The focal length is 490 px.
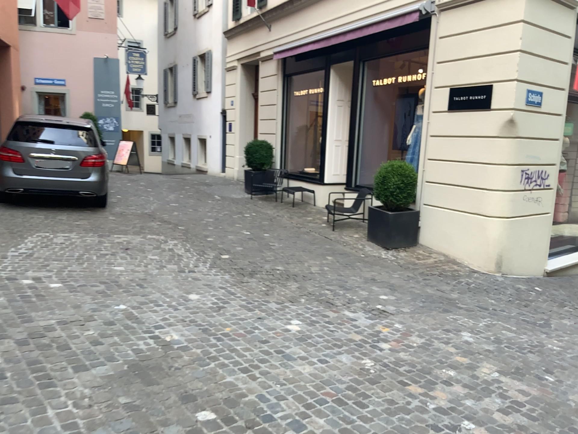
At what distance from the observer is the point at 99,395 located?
260 centimetres

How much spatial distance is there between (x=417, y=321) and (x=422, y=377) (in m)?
1.35

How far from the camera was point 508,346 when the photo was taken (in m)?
4.30

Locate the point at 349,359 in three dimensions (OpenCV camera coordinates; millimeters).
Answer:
(481, 1040, 3566)

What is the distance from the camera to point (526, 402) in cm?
326

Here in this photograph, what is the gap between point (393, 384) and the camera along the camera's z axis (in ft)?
10.6

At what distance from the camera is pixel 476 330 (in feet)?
15.2

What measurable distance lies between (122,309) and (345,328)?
1890 mm

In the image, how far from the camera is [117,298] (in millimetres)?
4242

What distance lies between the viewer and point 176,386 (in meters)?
2.81

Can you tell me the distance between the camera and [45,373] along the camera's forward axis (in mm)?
2775

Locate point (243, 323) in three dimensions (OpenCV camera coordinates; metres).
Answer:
(-0.33, 0.87, 4.01)

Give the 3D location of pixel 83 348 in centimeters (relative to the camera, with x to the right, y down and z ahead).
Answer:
(-130, 85, 316)

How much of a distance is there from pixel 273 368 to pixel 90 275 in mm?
2497

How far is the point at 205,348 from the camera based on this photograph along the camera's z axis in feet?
11.2
